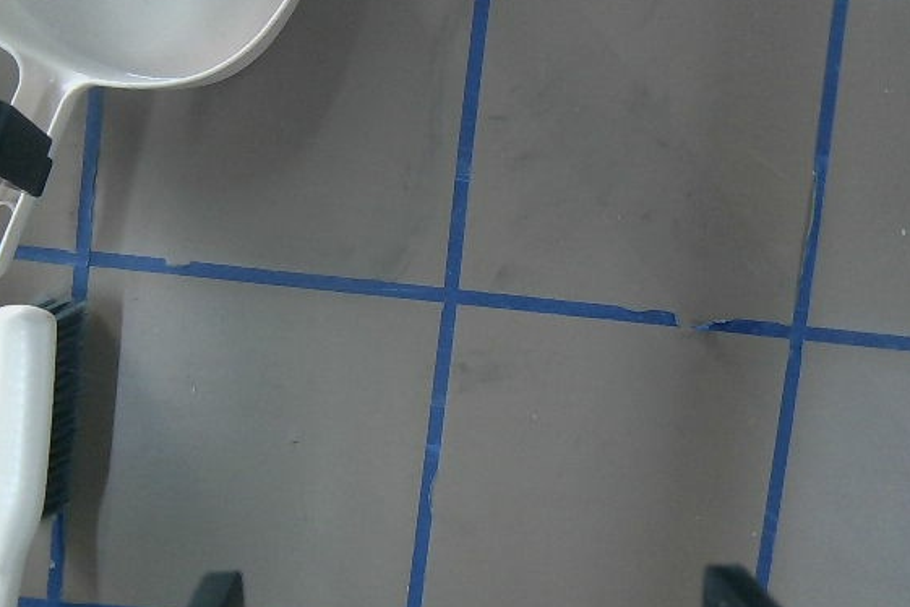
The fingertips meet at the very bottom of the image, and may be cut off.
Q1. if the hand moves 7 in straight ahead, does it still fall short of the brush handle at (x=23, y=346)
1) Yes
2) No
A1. 1) Yes

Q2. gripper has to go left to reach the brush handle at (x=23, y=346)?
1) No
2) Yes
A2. 2) Yes

